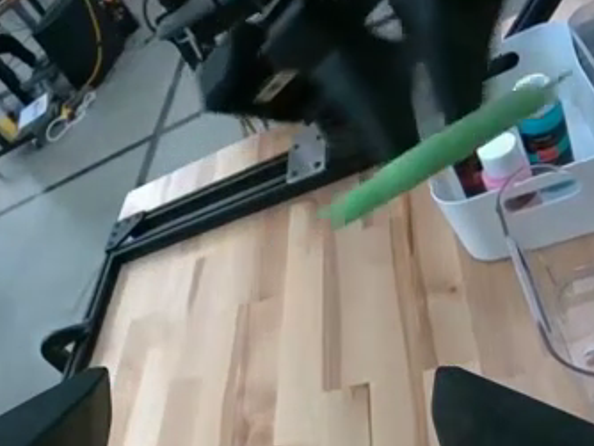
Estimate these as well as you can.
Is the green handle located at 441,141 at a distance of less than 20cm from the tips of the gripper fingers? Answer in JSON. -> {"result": true}
